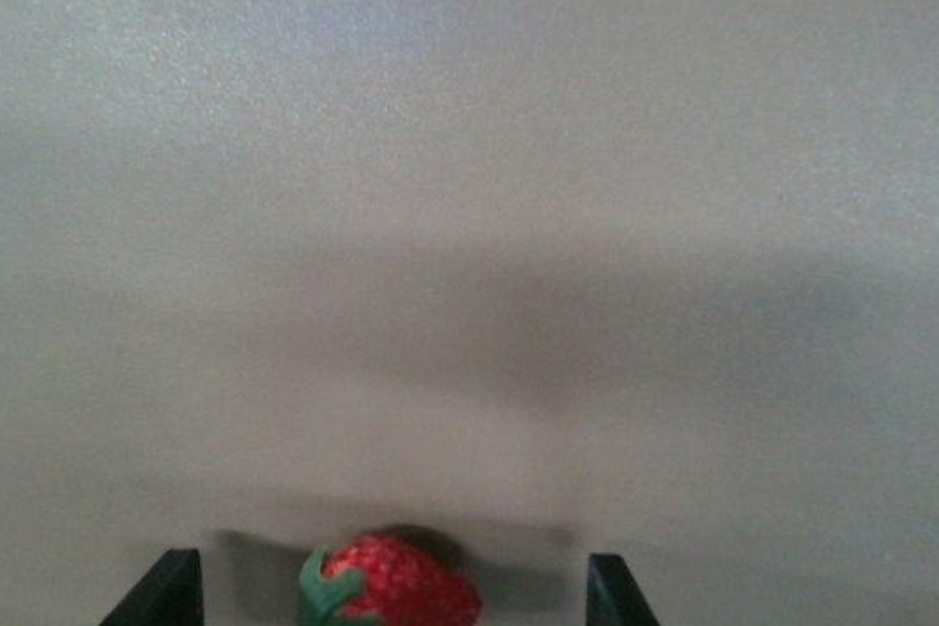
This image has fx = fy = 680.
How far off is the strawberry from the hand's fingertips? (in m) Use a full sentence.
The distance from the fingertips to the strawberry is 0.032 m.
